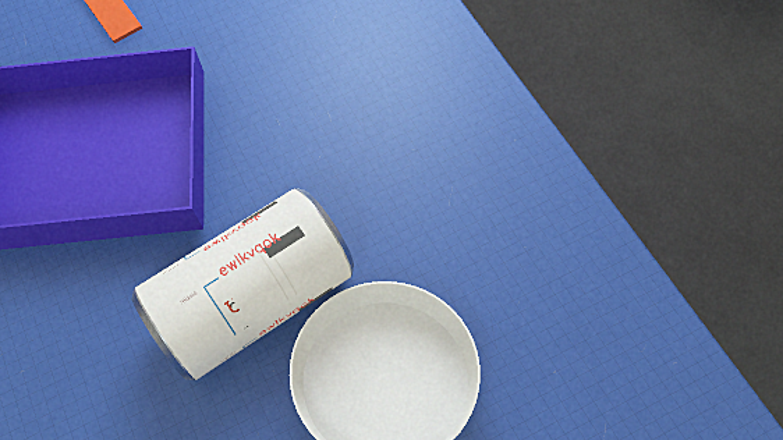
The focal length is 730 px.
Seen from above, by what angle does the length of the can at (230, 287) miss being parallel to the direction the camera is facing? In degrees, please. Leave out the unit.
55
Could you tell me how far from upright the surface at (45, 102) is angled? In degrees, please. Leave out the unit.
90
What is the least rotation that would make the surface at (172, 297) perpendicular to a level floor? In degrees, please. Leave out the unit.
86
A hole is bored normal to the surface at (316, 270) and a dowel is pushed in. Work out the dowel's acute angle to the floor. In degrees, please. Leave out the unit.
34
